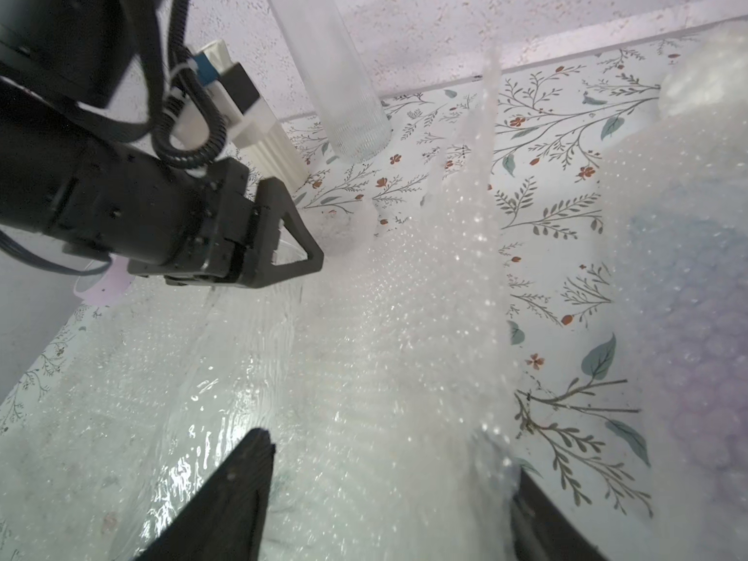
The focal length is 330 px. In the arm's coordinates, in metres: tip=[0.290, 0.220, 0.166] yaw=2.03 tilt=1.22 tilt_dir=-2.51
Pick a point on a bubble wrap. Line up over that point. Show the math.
Bubble wrap: pixel (726, 234)
Where the gripper would land: (474, 512)
Offset right in the picture ≈ 0.152 m
Offset up in the picture ≈ 0.088 m
Picture right, in the arm's axes = (cos(yaw), sin(yaw)) = (cos(2.03), sin(2.03)) = (-0.443, 0.896)
Picture up, in the arm's axes = (-sin(yaw), cos(yaw)) = (-0.896, -0.443)
Move = offset right × picture right + offset up × picture up = 0.152 × (-0.443, 0.896) + 0.088 × (-0.896, -0.443) = (-0.146, 0.097) m
New position = tip + move = (0.290, 0.220) + (-0.146, 0.097) = (0.144, 0.317) m
Length of the move = √((-0.146)² + 0.097²) = 0.175 m
Lined up to begin with (within 0.02 m)? 0.175 ≥ 0.02, so no
